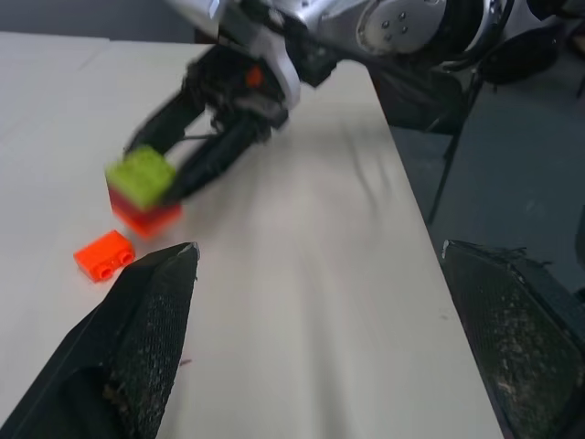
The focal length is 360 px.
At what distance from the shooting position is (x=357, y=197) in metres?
0.298

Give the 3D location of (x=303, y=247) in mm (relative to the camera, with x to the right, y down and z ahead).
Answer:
(5, 20, 252)

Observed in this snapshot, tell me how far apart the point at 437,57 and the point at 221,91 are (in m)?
0.163

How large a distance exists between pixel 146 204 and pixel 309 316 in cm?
10.9

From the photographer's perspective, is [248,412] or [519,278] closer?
[519,278]

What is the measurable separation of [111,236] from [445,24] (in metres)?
0.267

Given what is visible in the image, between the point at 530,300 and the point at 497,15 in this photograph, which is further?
the point at 497,15

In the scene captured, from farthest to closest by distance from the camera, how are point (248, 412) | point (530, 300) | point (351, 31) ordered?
1. point (351, 31)
2. point (248, 412)
3. point (530, 300)

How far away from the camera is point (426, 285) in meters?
0.235

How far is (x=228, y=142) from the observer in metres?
0.210

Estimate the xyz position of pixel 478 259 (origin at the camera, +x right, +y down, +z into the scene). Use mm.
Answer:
(41, 9, 83)

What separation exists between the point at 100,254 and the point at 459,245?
0.210 m

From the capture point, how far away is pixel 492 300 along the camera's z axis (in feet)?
0.255

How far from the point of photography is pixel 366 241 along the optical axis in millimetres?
260

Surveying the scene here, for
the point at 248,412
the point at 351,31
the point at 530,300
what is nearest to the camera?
the point at 530,300

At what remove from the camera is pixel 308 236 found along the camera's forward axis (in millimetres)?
260

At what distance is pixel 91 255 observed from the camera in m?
0.226

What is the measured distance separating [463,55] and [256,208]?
0.193 m

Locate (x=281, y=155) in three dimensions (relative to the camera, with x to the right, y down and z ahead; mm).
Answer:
(-13, -56, 337)

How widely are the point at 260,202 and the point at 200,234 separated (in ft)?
0.180

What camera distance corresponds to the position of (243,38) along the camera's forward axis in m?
0.206

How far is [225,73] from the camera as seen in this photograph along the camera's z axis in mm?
220
